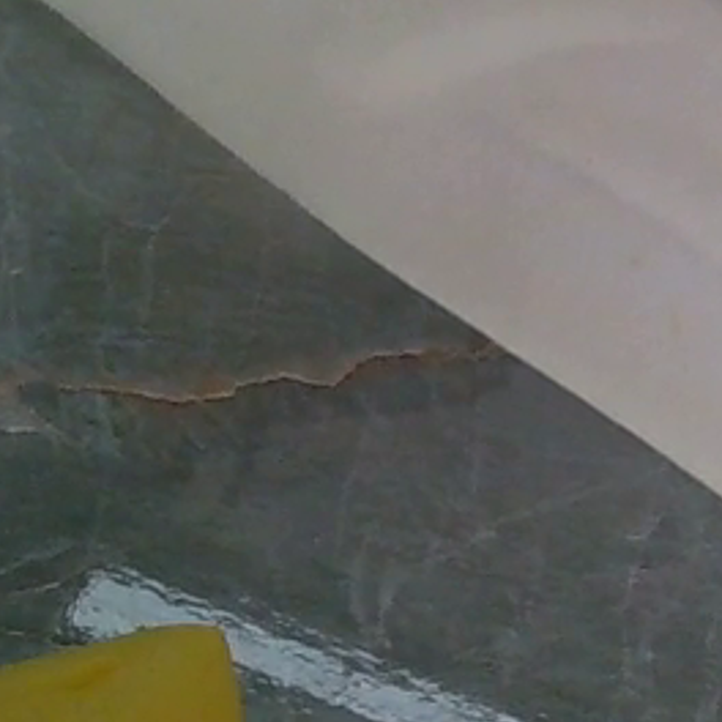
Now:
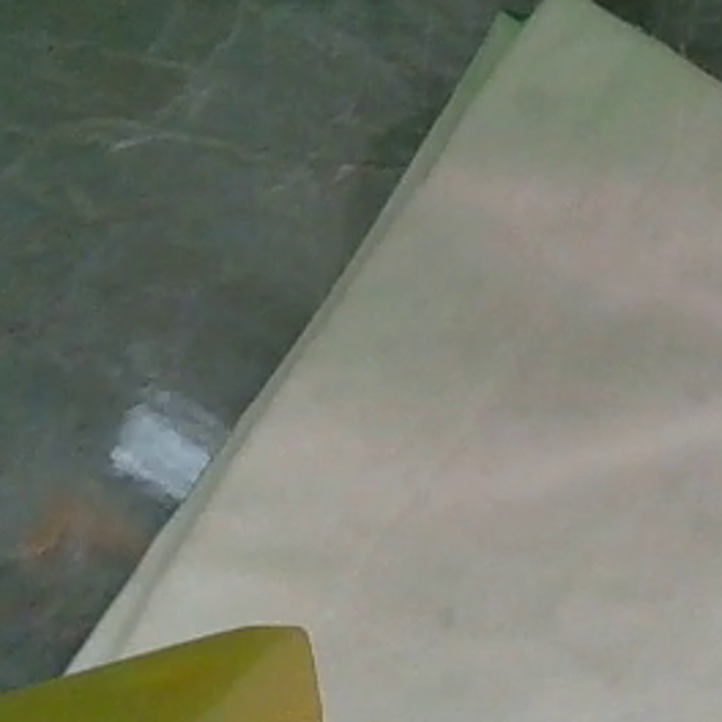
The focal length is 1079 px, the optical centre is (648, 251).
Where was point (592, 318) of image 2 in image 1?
out of view
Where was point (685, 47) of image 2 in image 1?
out of view
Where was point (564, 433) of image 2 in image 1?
out of view
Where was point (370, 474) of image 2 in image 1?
out of view
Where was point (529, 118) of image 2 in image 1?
out of view
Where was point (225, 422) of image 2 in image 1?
out of view
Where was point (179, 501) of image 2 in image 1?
out of view
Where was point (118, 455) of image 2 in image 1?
out of view
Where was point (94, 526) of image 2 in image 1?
out of view
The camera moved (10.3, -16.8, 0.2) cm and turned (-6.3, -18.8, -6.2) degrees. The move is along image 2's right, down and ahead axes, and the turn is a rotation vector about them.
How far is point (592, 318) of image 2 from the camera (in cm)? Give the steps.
Same point in image 1: out of view, so can't triangulate
Estimated depth ≈ 13.4 cm
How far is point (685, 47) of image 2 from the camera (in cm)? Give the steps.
Same point in image 1: out of view, so can't triangulate
Estimated depth ≈ 12.5 cm
